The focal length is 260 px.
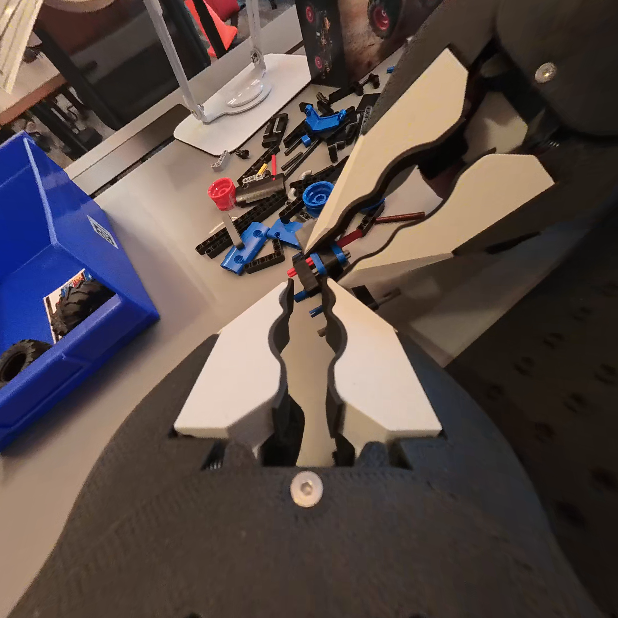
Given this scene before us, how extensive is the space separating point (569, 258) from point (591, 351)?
0.064 m

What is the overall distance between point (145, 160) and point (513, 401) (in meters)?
0.555

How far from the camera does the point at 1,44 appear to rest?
21.9 cm

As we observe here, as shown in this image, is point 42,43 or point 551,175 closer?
point 551,175

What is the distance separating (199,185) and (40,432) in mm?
305

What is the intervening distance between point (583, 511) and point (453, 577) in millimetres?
123

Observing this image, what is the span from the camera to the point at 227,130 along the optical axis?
370mm

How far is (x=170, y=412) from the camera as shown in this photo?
0.067 meters

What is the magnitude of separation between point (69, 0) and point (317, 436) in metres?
0.403

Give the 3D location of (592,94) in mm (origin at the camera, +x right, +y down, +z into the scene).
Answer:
(93, -71, 86)

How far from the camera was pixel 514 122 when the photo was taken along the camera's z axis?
4.29 inches

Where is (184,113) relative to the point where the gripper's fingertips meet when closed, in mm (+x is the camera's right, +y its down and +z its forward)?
(-215, -322, 296)

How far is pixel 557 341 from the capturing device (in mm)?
137

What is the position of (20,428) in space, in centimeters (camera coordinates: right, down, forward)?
(-24.8, 10.3, 22.3)

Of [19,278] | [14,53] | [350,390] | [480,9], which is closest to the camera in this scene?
[350,390]

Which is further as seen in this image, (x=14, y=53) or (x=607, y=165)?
(x=14, y=53)

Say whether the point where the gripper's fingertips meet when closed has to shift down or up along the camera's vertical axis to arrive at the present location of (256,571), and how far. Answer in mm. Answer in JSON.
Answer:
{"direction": "down", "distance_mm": 56}

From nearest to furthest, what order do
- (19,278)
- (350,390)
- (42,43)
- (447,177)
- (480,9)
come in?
1. (350,390)
2. (480,9)
3. (447,177)
4. (19,278)
5. (42,43)

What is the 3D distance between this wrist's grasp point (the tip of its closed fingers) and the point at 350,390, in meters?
0.088

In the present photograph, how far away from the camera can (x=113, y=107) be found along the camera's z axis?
1.079 m

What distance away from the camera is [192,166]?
362 mm

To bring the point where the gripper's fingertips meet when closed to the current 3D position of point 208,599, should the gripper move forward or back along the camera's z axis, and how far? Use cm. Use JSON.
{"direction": "back", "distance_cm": 11.4}

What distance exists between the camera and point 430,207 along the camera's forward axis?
221mm

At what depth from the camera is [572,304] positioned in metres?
0.143

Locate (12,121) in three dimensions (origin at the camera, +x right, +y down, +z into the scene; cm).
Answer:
(-126.4, -80.0, 110.5)

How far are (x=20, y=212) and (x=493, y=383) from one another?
21.09 inches
